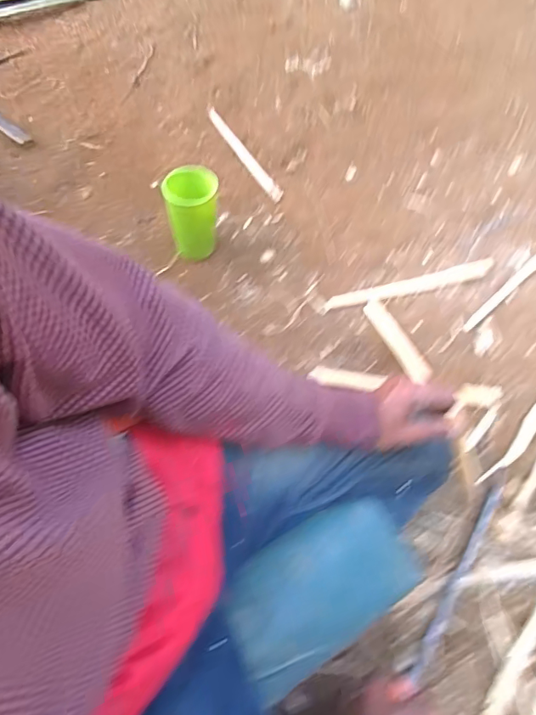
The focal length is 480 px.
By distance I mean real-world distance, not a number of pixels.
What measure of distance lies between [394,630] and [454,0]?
1114 millimetres

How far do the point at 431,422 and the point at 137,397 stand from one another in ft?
0.923

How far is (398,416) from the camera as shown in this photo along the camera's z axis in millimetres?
475

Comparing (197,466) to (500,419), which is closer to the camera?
(197,466)

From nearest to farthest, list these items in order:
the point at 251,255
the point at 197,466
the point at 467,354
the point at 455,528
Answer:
1. the point at 197,466
2. the point at 455,528
3. the point at 467,354
4. the point at 251,255

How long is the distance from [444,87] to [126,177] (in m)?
0.610

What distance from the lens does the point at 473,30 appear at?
86.6 cm

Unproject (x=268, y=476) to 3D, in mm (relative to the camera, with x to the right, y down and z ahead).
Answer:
(2, 115, 489)

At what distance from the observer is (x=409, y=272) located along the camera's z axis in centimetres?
74.1

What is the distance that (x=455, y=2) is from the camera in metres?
0.894

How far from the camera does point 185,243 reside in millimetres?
738

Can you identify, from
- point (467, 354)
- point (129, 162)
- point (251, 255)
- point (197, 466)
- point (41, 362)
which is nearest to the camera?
point (41, 362)

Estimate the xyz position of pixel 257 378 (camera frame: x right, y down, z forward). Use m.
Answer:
(-0.008, 0.016, 0.435)

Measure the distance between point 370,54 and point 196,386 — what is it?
0.817 meters

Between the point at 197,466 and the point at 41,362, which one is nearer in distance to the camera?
the point at 41,362

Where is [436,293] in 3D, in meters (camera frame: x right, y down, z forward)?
(0.262, -0.101, 0.724)

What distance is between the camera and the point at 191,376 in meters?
0.392

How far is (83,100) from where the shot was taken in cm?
94.0

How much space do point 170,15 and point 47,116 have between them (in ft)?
1.063

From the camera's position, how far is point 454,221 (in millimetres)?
755

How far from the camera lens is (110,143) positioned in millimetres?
891

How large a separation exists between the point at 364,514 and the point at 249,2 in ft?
3.268

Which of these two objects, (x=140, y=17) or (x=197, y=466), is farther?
(x=140, y=17)
